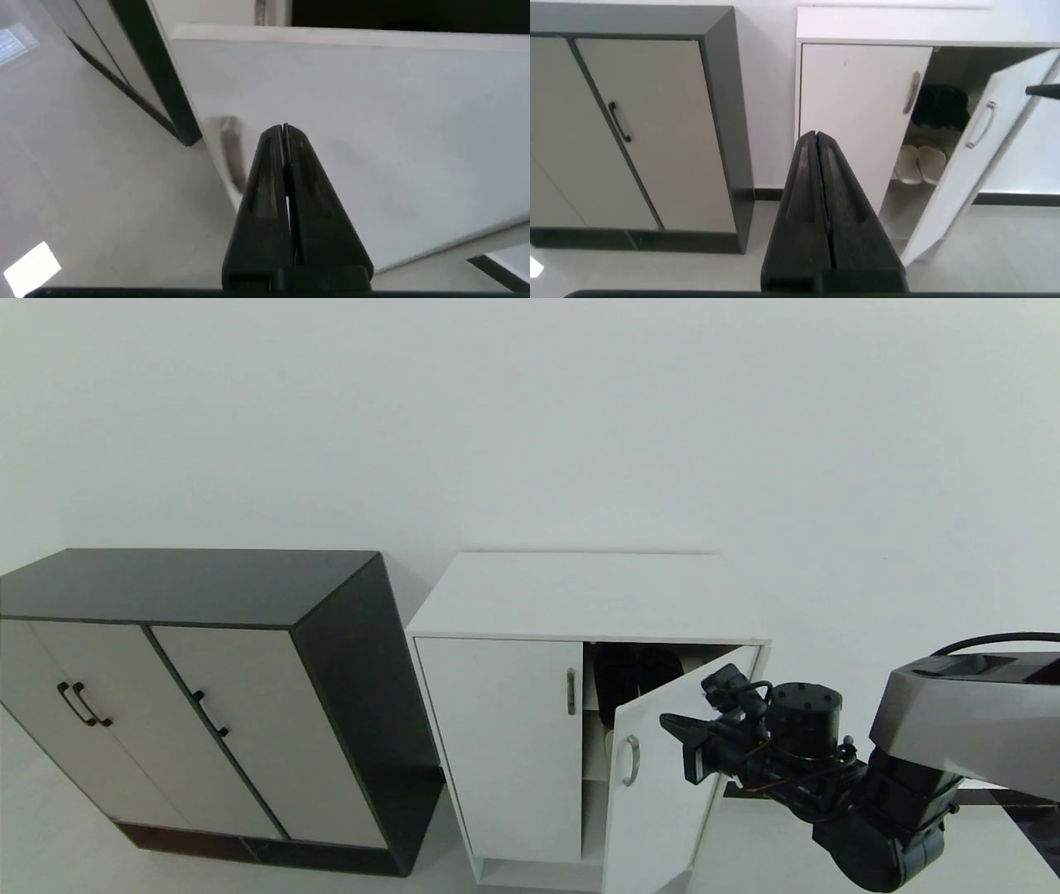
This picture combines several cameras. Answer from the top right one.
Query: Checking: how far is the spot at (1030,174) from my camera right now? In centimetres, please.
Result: 110 cm
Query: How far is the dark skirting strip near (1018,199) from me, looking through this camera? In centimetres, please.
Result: 114 cm
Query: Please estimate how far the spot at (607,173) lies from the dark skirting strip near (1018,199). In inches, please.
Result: 59 in
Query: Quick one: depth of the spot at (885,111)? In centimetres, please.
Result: 59 cm
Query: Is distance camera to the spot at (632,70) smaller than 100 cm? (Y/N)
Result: Y
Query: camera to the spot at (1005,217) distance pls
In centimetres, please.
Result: 107 cm
